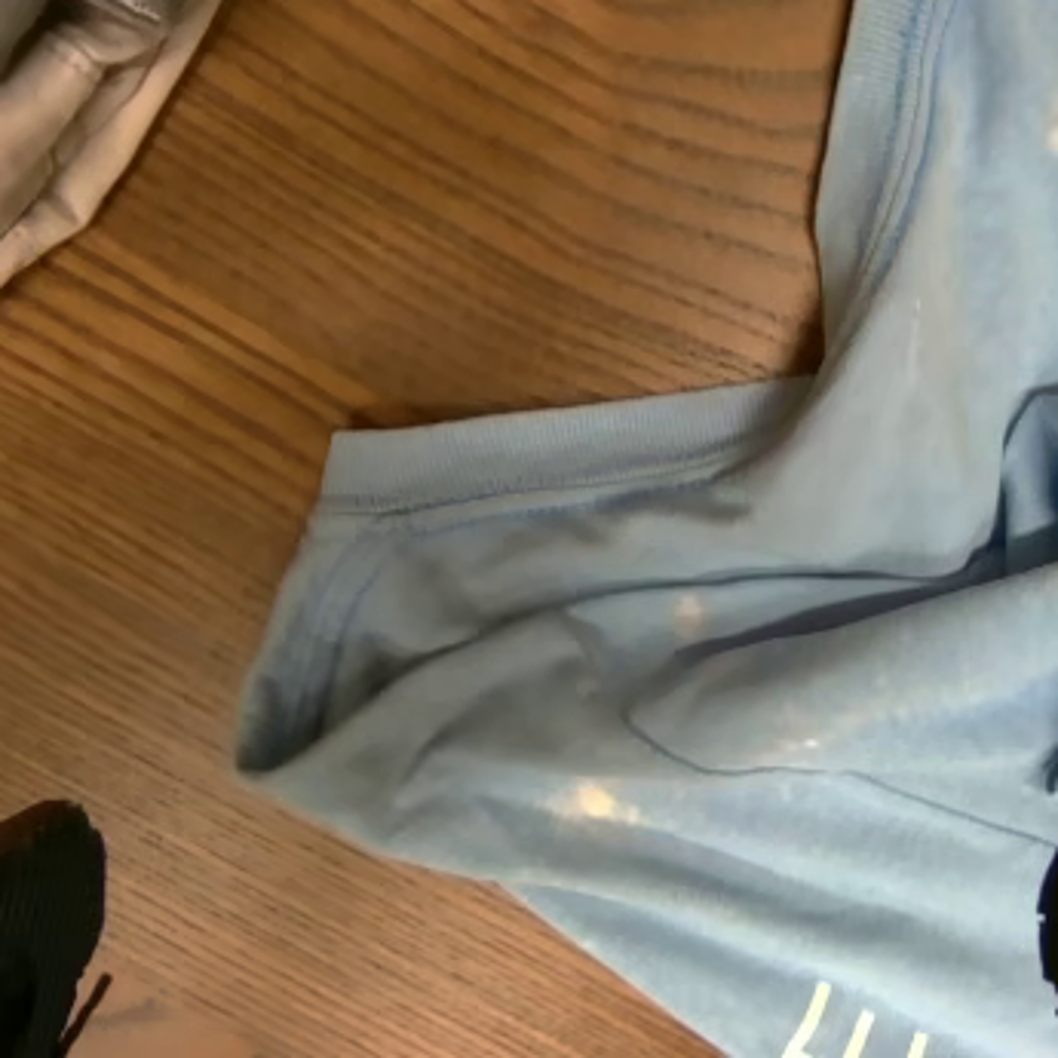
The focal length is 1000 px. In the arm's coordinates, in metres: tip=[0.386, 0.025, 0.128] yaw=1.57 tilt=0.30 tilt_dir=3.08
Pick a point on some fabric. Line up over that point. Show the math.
Fabric: pixel (731, 657)
Spot straight below the gripper: (564, 569)
Gap right in the image ≈ 0.037 m
Gap up in the image ≈ -0.018 m
Image right, in the arm's axes = (cos(yaw), sin(yaw)) = (cos(1.57), sin(1.57)) = (0.001, 1.000)
Image up, in the arm's axes = (-sin(yaw), cos(yaw)) = (-1.000, 0.001)
Move = gap right * image right + gap up * image up = 0.037 * (0.001, 1.000) + (-0.018) * (-1.000, 0.001) = (0.018, 0.037) m
New position = tip + move = (0.386, 0.025) + (0.018, 0.037) = (0.404, 0.062) m
Distance to move = sqrt(0.018^2 + 0.037^2) = 0.041 m
Already lined up (within 0.02 m)? 0.041 >= 0.02, so no
